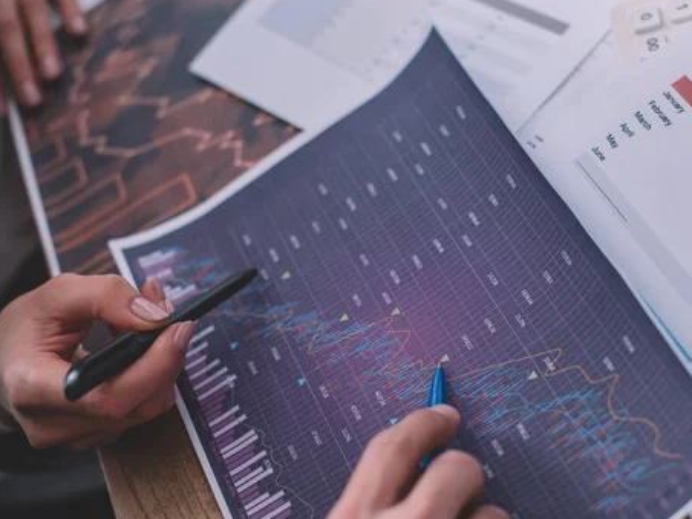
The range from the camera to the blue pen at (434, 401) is 52.9 centimeters.
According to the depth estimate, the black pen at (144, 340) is 55.0 centimeters from the camera.
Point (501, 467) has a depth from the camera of 52.0 centimeters.
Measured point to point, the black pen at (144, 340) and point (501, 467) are 20.8 centimeters apart.
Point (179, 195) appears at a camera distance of 64.7 centimeters.
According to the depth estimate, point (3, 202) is 74.5 centimeters from the camera.
